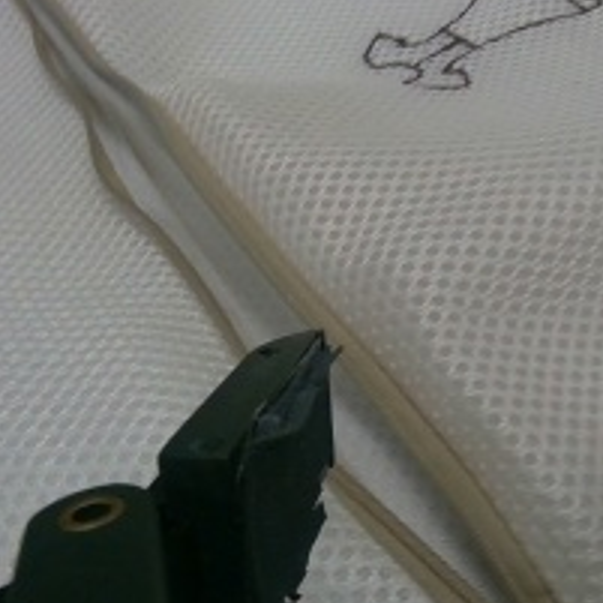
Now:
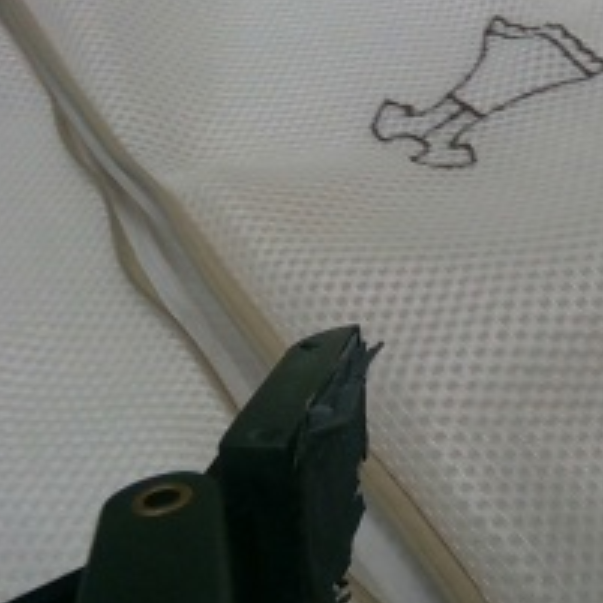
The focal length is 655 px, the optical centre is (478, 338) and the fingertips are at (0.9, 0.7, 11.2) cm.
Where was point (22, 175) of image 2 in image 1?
out of view
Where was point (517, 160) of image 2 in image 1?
[512, 83]
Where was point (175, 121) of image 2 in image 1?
[161, 42]
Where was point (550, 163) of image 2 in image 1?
[546, 86]
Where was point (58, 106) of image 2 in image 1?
[38, 27]
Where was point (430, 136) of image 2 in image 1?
[423, 64]
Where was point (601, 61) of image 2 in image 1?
out of view
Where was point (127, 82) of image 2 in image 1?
[112, 5]
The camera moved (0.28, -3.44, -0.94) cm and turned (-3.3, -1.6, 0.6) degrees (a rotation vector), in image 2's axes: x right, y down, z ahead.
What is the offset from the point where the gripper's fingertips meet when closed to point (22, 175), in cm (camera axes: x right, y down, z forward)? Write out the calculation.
Same point in image 1: out of view, so can't triangulate
Depth by eye ≈ 21.6 cm
Right of the camera ≈ -15.2 cm
Down from the camera ≈ -5.4 cm
Offset = (right, down, depth) − fingertips = (-15.2, -5.4, 21.6) − (0.9, 0.7, 11.2) = (-16.1, -6.1, 10.4) cm
Between the fingers? no
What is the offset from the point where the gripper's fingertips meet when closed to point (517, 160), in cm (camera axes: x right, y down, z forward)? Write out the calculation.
Same point in image 1: (512, 83)
Lens distortion: small
Corrected for the turn = (512, 83) rotated by (3.3, 1.6, -0.6) degrees = (528, 38)
Shift in y = 38 − 160 = -122 px
Pixels from centre = 38 − 338 = -300 px
Depth = (focal length × move down − pixels from centre × move ahead) ÷ shift = (655 × (-3.44) − (-300) × (-0.94)) ÷ (-122) = (-2253.2 − 282) ÷ (-122) = -2535.2 ÷ (-122) = 20.8 cm
Right of the camera = (x − centre x) × depth ÷ focal length = (517 − 478) × 20.8 ÷ 655 = 1.2 cm
Down from the camera = (y − centre y) × depth ÷ focal length = (160 − 338) × 20.8 ÷ 655 = -5.7 cm
Offset = (right, down, depth) − fingertips = (1.2, -5.7, 20.8) − (0.9, 0.7, 11.2) = (0.3, -6.4, 9.6) cm
Between the fingers? no
